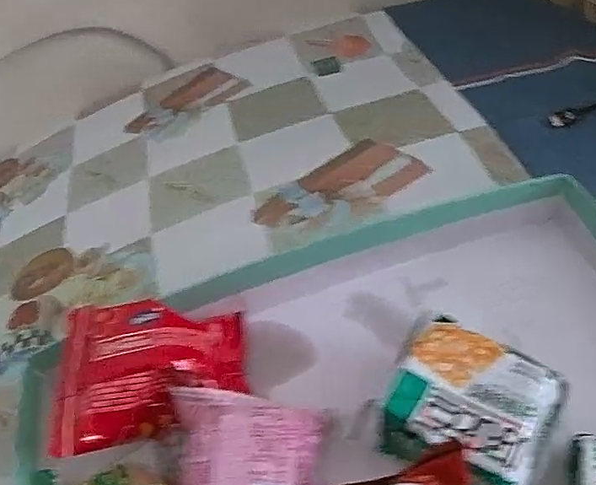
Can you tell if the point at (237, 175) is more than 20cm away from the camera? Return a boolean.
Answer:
true
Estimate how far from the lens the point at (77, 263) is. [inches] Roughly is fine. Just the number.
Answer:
12
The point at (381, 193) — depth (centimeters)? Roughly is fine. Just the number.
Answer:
30
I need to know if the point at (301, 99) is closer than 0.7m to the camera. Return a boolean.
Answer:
true
